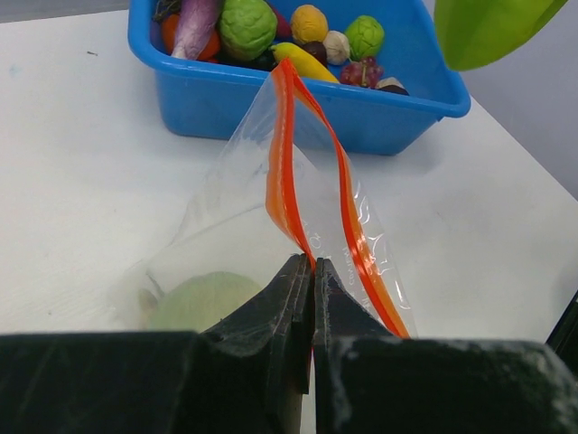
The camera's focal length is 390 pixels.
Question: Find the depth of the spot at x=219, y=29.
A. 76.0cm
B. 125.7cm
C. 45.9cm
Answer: C.

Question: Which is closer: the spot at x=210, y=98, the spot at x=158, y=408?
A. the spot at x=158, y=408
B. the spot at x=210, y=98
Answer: A.

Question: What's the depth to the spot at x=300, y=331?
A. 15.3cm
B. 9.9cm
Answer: B.

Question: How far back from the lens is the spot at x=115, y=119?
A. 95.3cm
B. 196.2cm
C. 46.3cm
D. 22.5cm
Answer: C.

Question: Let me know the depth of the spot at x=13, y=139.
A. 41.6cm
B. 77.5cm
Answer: A.

